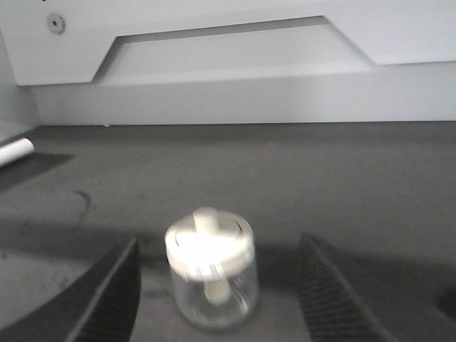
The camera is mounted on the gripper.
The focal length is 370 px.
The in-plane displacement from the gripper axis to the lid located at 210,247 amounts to 0.2 centimetres to the left and 11.3 centimetres down.
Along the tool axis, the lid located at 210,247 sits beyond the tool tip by 18.2 centimetres.
